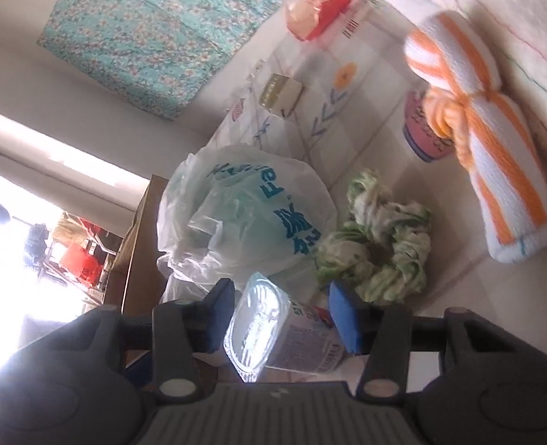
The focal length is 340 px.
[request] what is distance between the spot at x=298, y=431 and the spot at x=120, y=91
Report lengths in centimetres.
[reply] 230 cm
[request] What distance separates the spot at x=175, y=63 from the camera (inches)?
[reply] 72 in
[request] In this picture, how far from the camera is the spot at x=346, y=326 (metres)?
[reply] 0.10 m
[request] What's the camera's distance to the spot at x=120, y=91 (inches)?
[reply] 76 in
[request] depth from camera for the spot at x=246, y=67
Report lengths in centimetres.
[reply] 192 cm
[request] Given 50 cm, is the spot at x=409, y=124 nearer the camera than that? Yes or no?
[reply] Yes
